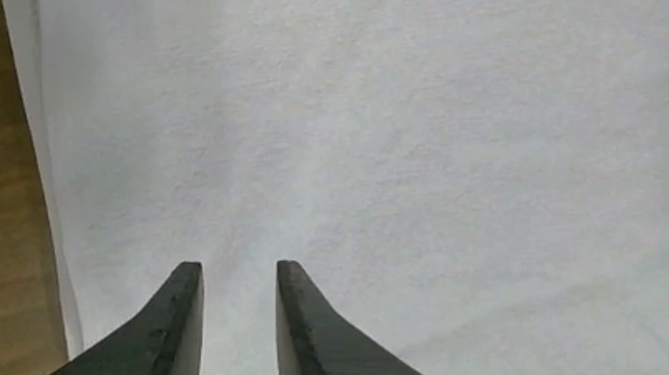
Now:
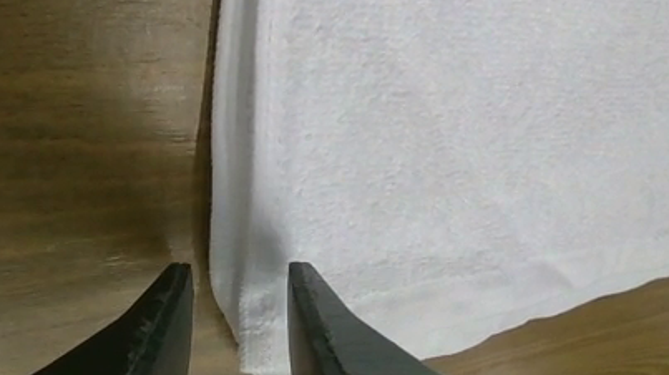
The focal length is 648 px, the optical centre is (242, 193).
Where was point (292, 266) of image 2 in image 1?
on the gripper
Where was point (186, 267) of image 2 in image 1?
on the gripper
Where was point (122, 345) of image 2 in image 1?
on the gripper
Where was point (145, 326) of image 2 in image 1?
on the gripper
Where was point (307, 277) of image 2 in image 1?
on the gripper
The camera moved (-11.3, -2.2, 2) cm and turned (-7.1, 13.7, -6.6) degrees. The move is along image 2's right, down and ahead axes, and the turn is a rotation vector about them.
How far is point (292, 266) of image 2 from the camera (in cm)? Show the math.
In image 1: it moves with the camera, so can't triangulate
Depth ≈ 14.3 cm
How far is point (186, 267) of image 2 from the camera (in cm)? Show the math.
In image 1: it moves with the camera, so can't triangulate
Depth ≈ 13.8 cm
